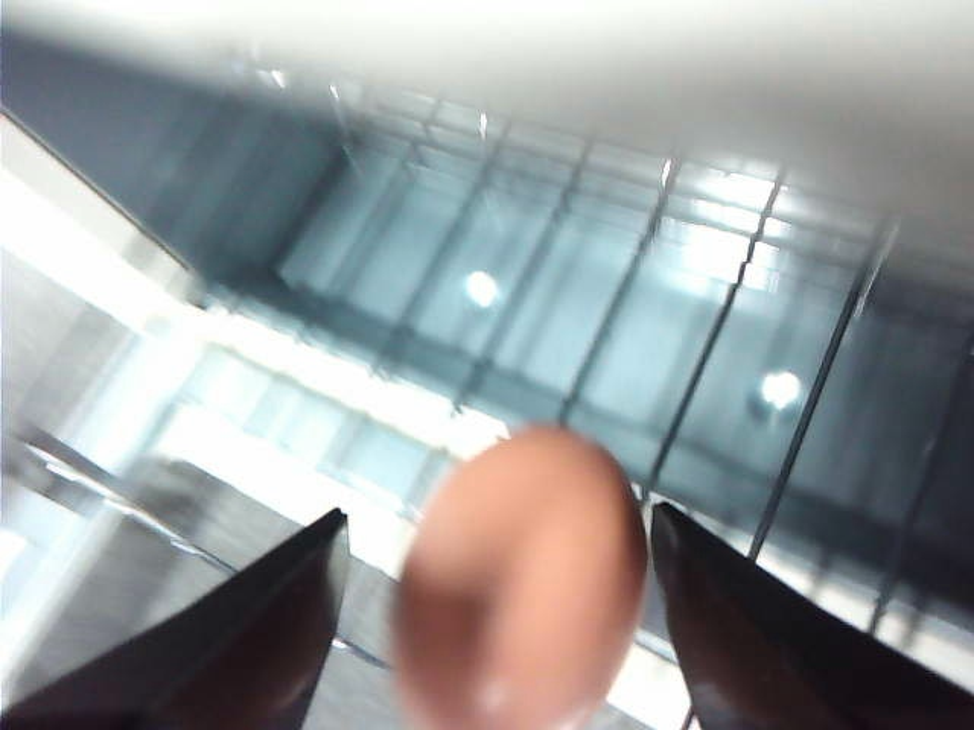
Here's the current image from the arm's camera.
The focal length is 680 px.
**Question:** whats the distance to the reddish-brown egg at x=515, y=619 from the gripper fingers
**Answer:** 0.019 metres

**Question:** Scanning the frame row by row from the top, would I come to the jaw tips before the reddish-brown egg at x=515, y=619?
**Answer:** yes

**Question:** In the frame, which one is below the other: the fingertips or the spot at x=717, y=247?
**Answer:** the fingertips

